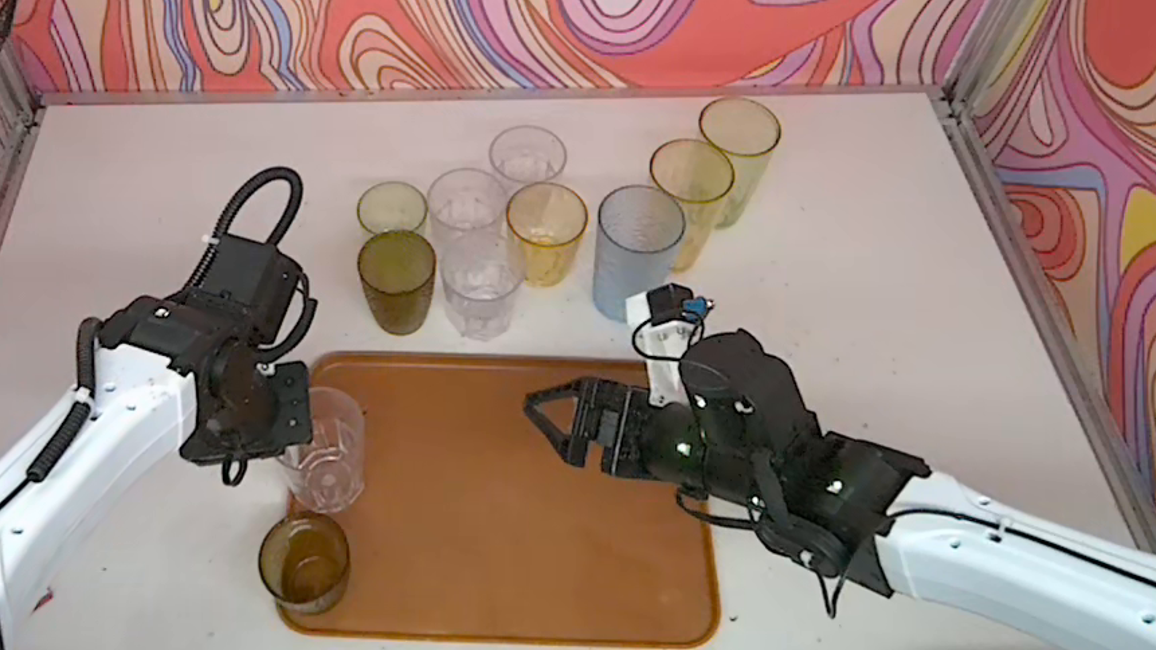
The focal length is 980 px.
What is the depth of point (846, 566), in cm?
59.6
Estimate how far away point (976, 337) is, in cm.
102.0
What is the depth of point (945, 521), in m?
0.556
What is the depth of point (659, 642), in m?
0.831
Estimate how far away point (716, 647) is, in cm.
82.1
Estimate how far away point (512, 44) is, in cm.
122.3
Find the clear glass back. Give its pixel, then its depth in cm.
(522, 153), 112.5 cm
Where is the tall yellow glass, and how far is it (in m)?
(697, 175), 1.043 m
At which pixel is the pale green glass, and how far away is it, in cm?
(383, 207), 103.8 cm
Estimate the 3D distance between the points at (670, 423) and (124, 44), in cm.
82.3
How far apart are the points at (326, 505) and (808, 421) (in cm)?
44.0
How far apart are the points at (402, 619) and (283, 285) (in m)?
0.335
